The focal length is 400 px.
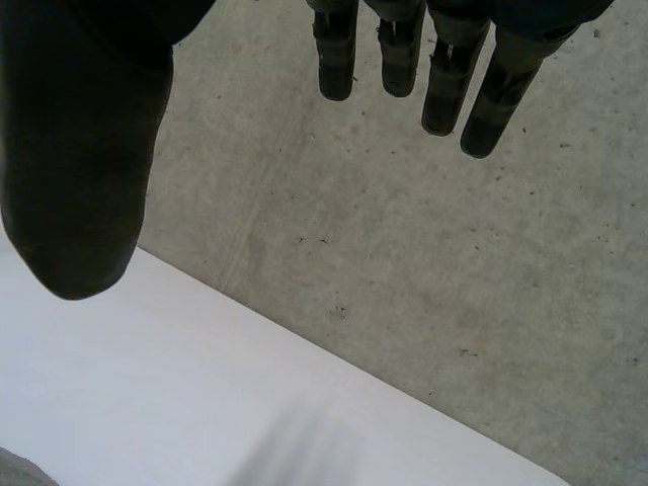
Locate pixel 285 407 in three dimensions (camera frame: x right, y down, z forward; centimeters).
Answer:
(-4.4, 20.9, 49.5)

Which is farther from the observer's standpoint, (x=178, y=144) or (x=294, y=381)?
(x=178, y=144)

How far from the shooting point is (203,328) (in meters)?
0.59

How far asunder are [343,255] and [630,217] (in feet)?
1.35

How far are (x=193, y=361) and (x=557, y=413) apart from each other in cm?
53.7

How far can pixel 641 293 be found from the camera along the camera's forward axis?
0.55m

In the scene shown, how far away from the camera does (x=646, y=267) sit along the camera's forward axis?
0.55m

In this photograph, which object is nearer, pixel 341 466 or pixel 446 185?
pixel 341 466

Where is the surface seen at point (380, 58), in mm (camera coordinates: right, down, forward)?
(93, -283, 619)

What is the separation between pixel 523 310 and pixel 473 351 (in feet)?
0.33

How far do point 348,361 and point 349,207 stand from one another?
260 millimetres

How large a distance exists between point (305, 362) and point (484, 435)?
30.7cm

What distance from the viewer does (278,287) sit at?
27.45 inches

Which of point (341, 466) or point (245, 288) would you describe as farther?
point (245, 288)

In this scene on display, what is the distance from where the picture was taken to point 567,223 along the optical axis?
1.874 feet

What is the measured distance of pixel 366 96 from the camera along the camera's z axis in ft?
2.07

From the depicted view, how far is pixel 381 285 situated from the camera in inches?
25.59

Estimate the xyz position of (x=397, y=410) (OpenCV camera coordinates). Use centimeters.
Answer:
(11.5, 25.5, 59.3)

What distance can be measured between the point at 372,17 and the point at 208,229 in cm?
44.6

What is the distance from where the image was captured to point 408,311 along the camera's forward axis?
2.106 feet

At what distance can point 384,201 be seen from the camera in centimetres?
63.7
